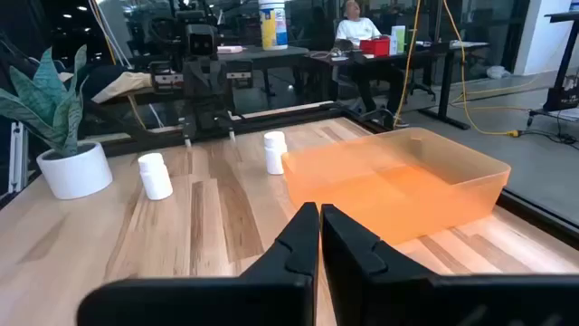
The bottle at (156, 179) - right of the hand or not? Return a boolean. False
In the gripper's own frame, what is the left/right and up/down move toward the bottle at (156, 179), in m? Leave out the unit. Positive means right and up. -0.237, -0.135
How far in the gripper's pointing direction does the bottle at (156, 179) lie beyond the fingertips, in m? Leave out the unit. 0.339
